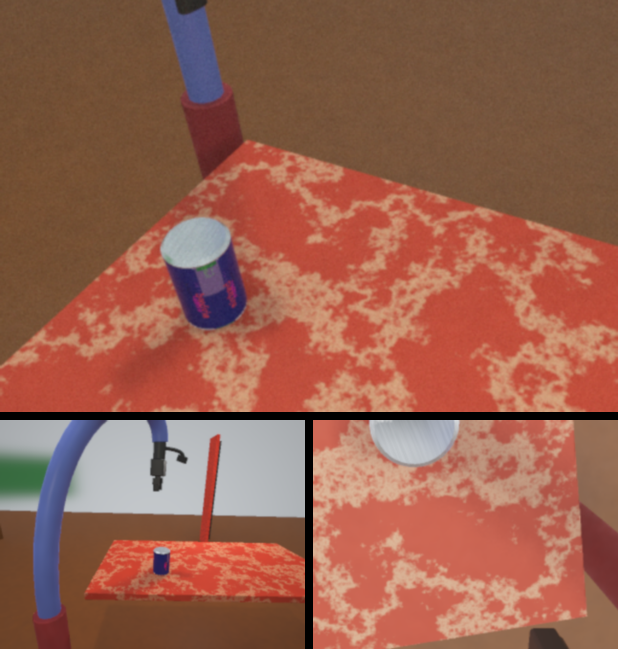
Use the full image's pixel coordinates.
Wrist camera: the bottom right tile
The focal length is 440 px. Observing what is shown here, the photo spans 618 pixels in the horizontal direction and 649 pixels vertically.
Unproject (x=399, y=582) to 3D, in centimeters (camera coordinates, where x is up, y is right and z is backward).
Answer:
(-5.7, -8.0, -52.7)

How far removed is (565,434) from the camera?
19.08 inches

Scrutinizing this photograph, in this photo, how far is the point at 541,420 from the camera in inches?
18.69

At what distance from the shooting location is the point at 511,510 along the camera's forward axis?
0.511 metres

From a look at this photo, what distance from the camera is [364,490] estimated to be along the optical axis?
1.562ft

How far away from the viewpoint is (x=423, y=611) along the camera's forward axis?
548mm

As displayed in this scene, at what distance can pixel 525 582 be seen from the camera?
55.0cm

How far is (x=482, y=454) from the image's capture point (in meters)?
0.480

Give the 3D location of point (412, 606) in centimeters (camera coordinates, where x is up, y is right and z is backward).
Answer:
(-8.7, -6.5, -54.3)

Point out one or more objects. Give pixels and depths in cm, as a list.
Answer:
- can (413,420): 34.7 cm

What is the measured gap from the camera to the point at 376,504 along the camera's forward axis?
19.09 inches
